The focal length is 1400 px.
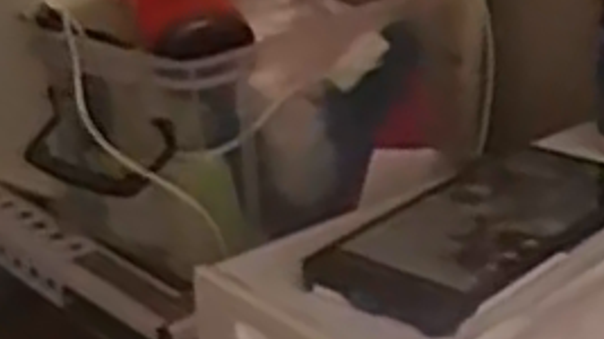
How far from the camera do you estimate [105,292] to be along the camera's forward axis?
92.7 centimetres

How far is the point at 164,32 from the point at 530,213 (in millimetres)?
310

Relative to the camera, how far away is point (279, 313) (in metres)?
0.576

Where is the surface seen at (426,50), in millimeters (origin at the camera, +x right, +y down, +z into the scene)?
(88, -84, 987)

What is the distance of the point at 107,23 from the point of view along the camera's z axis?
972mm

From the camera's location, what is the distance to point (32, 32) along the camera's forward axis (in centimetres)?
93.8

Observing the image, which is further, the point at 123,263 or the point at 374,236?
the point at 123,263

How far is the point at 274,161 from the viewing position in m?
0.878

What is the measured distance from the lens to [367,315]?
0.565 meters

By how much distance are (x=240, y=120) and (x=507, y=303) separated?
1.052ft

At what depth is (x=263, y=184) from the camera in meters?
0.873

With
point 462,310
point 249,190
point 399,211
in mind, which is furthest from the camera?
point 249,190

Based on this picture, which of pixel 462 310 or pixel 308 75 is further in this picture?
pixel 308 75

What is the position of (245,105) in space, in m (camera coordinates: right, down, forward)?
(-0.034, -0.039, 0.845)

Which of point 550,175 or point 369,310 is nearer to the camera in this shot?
point 369,310

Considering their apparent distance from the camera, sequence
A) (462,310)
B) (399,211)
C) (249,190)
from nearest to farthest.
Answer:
(462,310) < (399,211) < (249,190)

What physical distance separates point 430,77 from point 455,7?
0.057m

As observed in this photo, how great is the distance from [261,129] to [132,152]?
0.264ft

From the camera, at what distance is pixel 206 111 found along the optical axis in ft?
2.715

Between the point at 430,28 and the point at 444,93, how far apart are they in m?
0.050

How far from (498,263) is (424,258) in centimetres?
3.1

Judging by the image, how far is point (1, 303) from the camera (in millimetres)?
1499

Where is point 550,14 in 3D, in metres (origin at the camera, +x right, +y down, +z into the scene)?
(0.188, -0.117, 1.052)
